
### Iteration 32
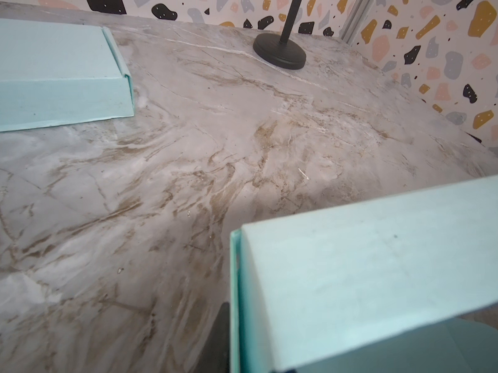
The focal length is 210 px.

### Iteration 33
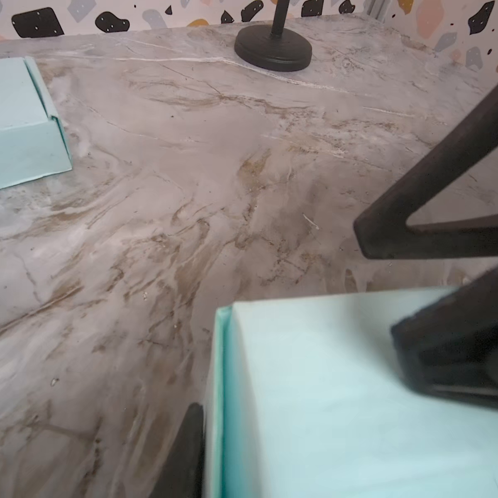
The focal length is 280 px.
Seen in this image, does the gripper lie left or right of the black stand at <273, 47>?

Left

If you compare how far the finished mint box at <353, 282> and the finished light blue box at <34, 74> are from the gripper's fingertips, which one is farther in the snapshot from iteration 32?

The finished light blue box

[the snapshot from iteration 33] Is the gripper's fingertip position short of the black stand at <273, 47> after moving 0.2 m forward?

Yep

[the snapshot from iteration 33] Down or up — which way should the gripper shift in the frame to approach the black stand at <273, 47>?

Up

